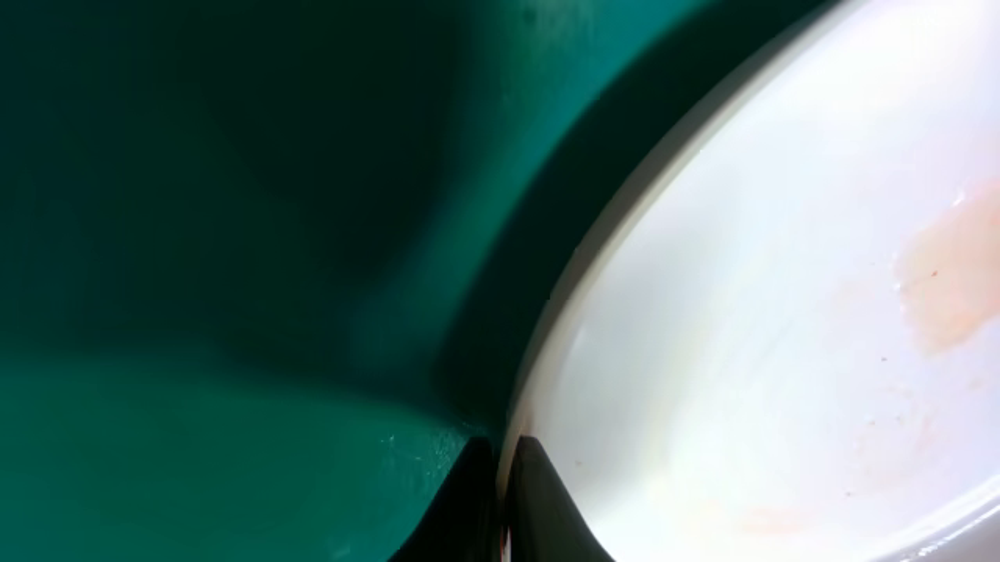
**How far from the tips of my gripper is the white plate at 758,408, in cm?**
About 5.8 centimetres.

